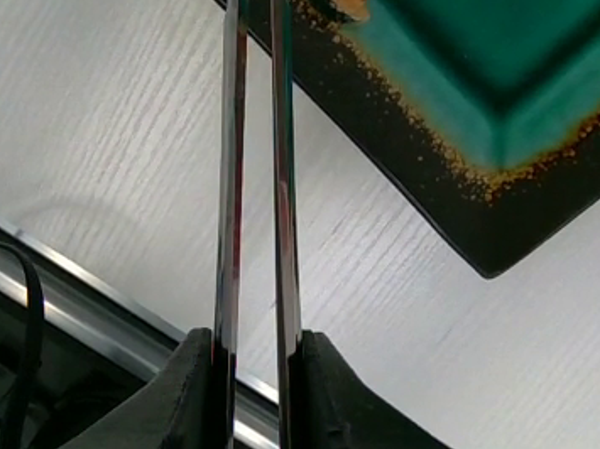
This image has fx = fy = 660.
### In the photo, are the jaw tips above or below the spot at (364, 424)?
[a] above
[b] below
[a]

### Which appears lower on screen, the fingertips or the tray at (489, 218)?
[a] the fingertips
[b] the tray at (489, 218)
[a]

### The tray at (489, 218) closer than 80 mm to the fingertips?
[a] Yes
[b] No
[b]

